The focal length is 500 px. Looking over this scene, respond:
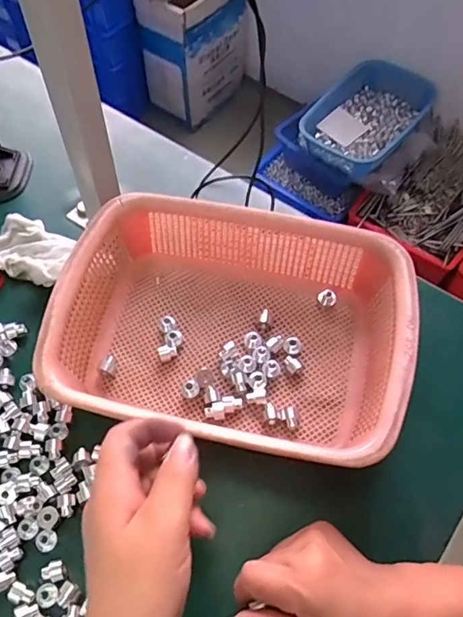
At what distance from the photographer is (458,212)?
1.288 m

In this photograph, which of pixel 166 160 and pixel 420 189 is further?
pixel 420 189

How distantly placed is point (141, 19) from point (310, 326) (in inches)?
49.91

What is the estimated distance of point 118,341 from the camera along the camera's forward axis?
0.484 meters

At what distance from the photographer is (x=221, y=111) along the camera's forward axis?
5.498 ft

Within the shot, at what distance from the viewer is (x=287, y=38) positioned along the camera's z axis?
5.231 feet

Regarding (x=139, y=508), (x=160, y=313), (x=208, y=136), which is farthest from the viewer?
(x=208, y=136)

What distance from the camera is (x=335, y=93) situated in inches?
52.91

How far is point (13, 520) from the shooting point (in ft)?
1.274

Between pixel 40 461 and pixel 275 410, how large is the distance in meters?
0.208

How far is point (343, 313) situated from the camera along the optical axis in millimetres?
498

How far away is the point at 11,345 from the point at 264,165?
1.146 metres

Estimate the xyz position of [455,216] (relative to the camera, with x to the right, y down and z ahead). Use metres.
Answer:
(0.551, -0.223, 1.281)

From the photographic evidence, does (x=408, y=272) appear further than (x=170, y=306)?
No

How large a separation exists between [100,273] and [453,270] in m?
1.020

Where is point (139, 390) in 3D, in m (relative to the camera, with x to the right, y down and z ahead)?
(-0.087, 0.078, 0.465)

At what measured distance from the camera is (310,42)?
158.8cm

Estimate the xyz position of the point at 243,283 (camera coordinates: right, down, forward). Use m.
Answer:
(0.012, -0.025, 0.520)

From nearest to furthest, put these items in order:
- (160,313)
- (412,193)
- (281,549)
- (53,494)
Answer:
(281,549), (53,494), (160,313), (412,193)

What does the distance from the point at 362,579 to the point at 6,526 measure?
10.92 inches

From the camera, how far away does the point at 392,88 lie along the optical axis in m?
1.355

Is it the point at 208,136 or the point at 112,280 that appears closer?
the point at 112,280

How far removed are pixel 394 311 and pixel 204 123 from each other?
1368 mm
